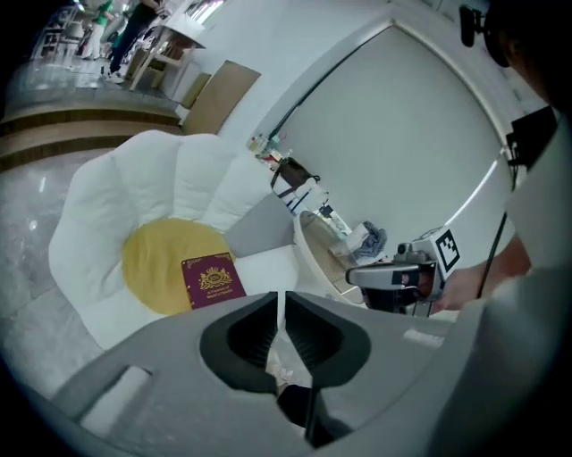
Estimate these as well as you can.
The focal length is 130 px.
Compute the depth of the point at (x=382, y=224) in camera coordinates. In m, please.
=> 1.059 meters or so.
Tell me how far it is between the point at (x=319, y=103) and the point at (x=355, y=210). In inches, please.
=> About 40.7 inches.
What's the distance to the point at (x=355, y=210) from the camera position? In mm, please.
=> Roughly 1119 millimeters.
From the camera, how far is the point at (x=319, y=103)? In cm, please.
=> I'd estimate 95.2 centimeters.
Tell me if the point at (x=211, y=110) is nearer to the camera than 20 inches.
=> No
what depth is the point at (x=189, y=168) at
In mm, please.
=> 448 millimeters.
